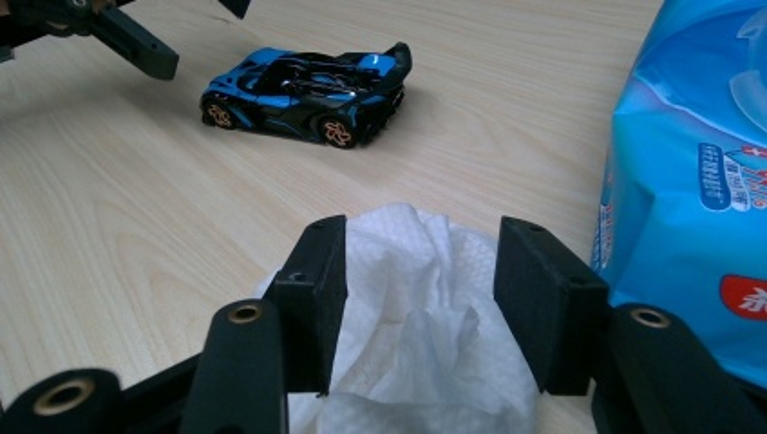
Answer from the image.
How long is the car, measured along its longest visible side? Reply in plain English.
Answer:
The object referred to as the car is roughly 0.13m long.
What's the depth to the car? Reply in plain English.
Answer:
The distance from the camera to the car is 0.23m.
